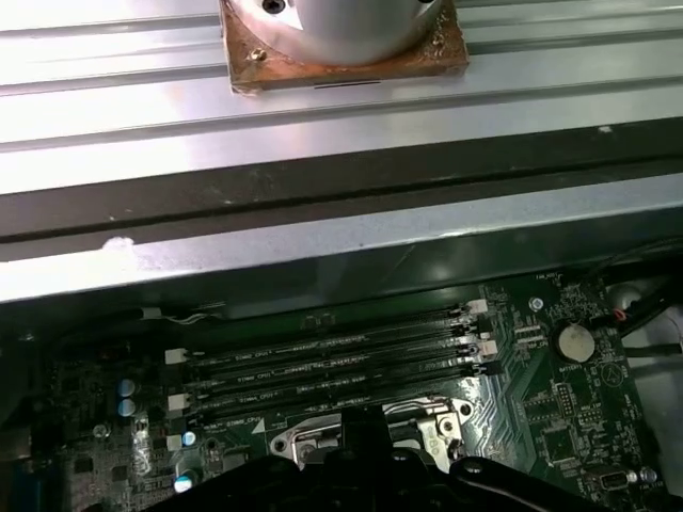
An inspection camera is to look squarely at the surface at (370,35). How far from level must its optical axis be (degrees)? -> Approximately 10°
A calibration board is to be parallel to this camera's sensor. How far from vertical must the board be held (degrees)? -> Approximately 74°
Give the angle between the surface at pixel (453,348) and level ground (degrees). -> Approximately 9°
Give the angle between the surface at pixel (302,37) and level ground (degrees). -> Approximately 79°
